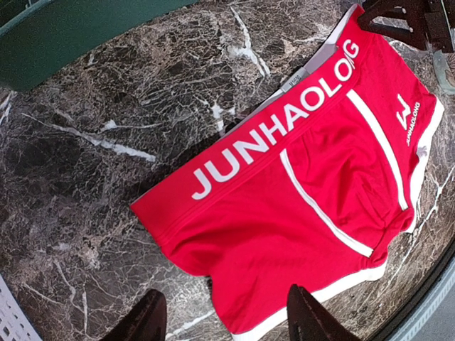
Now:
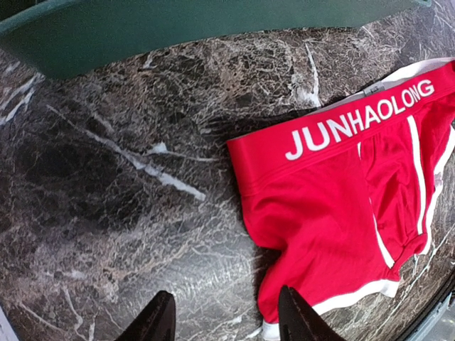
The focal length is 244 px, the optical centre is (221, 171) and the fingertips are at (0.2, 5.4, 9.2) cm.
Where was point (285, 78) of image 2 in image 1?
[213, 41]
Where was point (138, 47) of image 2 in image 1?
[79, 50]
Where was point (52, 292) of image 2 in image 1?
[47, 267]
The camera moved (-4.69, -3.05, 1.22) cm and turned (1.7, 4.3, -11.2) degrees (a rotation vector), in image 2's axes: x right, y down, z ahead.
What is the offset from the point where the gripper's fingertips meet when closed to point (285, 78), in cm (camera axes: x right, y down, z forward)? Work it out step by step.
In image 1: (213, 41)
Lens distortion: significant, but it mostly cancels in the depth
Without the rotation = (213, 41) rotated by (-1.7, -4.3, 11.2) degrees = (219, 49)
Disparity in x = 219 − 285 = -66 px
Pixels from centre = 219 − 221 = -2 px
Depth = (focal length × move right − pixels from centre × move ahead) ÷ disparity = (244 × (-4.69) − (-2) × 1.22) ÷ (-66) = (-1144.36 − (-2.44)) ÷ (-66) = -1141.92 ÷ (-66) = 17.3 cm
Right of the camera ≈ 4.9 cm
Down from the camera ≈ -7.1 cm
Offset = (right, down, depth) − fingertips = (4.9, -7.1, 17.3) − (0.2, 5.4, 9.2) = (4.7, -12.5, 8.1) cm
Would closing now pinch that exact spot? no
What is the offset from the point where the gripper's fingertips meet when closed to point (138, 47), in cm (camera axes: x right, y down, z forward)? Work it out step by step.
In image 1: (79, 50)
Lens distortion: too large to triangulate
Depth ≈ 11.9 cm
Right of the camera ≈ -4.6 cm
Down from the camera ≈ -6.9 cm
Offset = (right, down, depth) − fingertips = (-4.6, -6.9, 11.9) − (0.2, 5.4, 9.2) = (-4.8, -12.3, 2.7) cm
Would closing now pinch that exact spot? no
